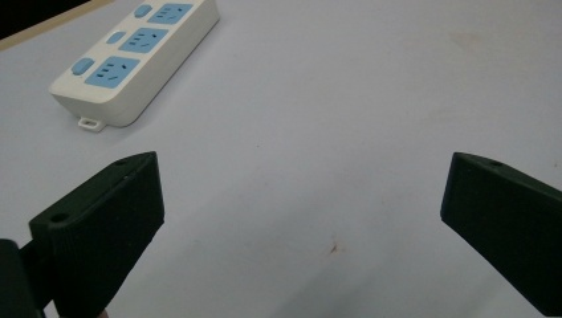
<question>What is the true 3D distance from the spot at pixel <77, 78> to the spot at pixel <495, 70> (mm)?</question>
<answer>About 316mm</answer>
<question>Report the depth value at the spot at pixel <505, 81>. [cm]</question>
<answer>About 20.0cm</answer>
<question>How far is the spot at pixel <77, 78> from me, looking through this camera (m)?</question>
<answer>About 0.224m</answer>
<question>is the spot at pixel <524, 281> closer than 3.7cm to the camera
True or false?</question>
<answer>False</answer>
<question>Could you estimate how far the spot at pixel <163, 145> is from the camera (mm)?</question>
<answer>About 212mm</answer>
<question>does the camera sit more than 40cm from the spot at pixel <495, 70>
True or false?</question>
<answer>False</answer>
